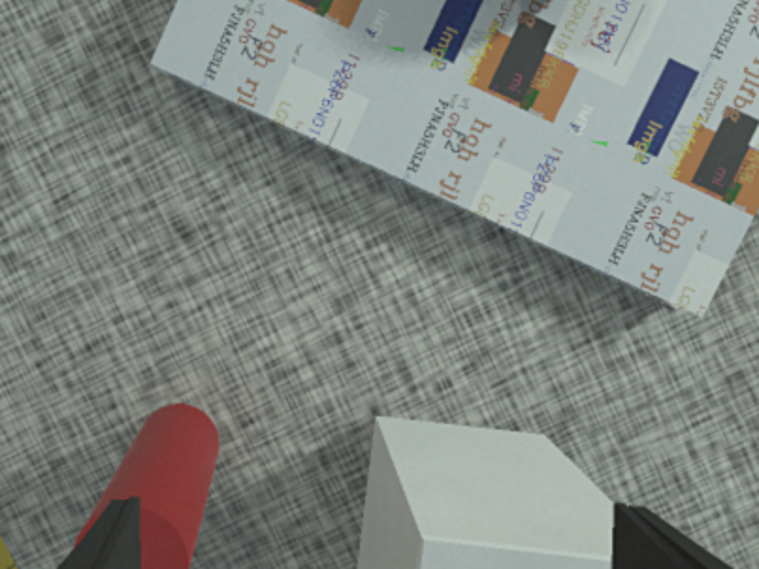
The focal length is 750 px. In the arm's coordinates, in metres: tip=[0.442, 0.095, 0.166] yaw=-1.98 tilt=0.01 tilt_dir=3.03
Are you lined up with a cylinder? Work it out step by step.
Cylinder: pixel (168, 500)
Spot straight below the gripper: (329, 353)
Error right in the picture ≈ -0.046 m
Error up in the picture ≈ -0.021 m
Picture right, in the arm's axes = (cos(yaw), sin(yaw)) = (cos(-1.98), sin(-1.98)) = (-0.398, -0.917)
Picture up, in the arm's axes = (-sin(yaw), cos(yaw)) = (0.917, -0.398)
Move = error right × picture right + error up × picture up = -0.046 × (-0.398, -0.917) + (-0.021) × (0.917, -0.398) = (-0.001, 0.051) m
Goal = tip + move = (0.442, 0.095) + (-0.001, 0.051) = (0.441, 0.146) m
Length of the move = √((-0.001)² + 0.051²) = 0.051 m
Lined up (within 0.02 m)? 0.051 ≥ 0.02, so no
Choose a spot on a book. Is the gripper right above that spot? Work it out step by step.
Book: pixel (486, 72)
Spot straight below the gripper: (329, 353)
Error right in the picture ≈ 0.049 m
Error up in the picture ≈ 0.096 m
Picture right, in the arm's axes = (cos(yaw), sin(yaw)) = (cos(-1.98), sin(-1.98)) = (-0.398, -0.917)
Picture up, in the arm's axes = (-sin(yaw), cos(yaw)) = (0.917, -0.398)
Move = error right × picture right + error up × picture up = 0.049 × (-0.398, -0.917) + 0.096 × (0.917, -0.398) = (0.069, -0.083) m
Goal = tip + move = (0.442, 0.095) + (0.069, -0.083) = (0.511, 0.012) m
Length of the move = √(0.069² + (-0.083)²) = 0.108 m
Lined up (within 0.02 m)? 0.108 ≥ 0.02, so no
